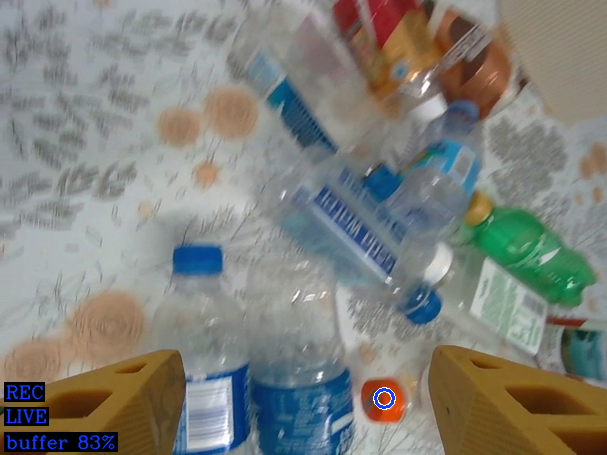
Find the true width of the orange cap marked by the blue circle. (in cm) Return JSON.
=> {"answer_cm": 3.4}
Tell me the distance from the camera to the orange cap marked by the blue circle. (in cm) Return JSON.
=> {"answer_cm": 25.7}
